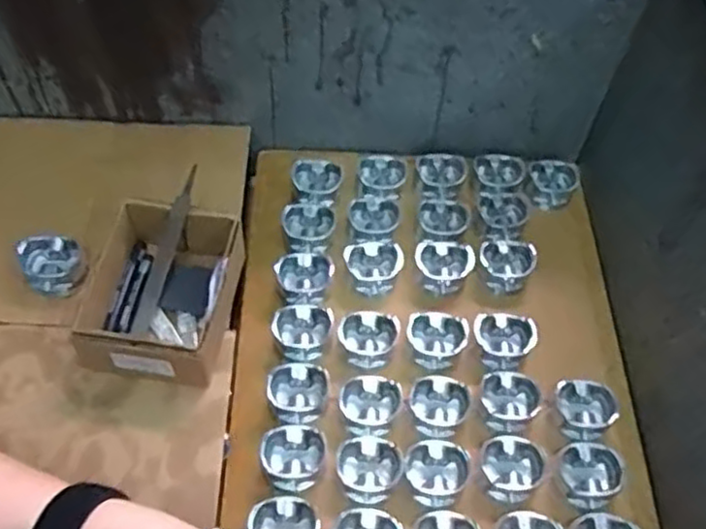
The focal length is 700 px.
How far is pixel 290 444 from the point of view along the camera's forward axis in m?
0.826

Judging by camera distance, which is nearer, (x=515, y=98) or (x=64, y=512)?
(x=64, y=512)

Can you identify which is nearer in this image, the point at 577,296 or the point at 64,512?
the point at 64,512

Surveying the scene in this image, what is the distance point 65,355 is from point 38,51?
1.458 feet

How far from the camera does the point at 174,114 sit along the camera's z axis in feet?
3.512

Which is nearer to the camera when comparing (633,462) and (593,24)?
(633,462)

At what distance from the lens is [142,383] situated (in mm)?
831

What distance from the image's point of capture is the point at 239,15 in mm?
922

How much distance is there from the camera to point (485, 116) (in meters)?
1.075

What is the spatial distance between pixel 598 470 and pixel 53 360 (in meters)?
0.664

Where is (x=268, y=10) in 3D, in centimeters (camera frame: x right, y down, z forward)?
(-11.1, -33.2, 91.7)

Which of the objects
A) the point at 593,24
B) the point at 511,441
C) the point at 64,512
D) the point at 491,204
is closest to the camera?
the point at 64,512

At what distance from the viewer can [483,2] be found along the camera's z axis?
918mm

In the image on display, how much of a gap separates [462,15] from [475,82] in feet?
0.385

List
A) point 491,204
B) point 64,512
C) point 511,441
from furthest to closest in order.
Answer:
point 491,204 > point 511,441 > point 64,512

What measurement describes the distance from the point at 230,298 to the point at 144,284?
0.357 ft

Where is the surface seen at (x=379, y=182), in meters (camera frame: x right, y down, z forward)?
(0.040, -0.123, 1.054)

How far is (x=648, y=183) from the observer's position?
0.908m

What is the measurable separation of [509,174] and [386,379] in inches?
15.73

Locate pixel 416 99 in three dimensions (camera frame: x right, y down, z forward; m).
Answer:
(0.095, -0.248, 1.051)

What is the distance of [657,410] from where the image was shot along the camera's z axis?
871mm

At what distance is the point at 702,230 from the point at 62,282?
0.765 metres

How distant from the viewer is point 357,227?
1.008 metres
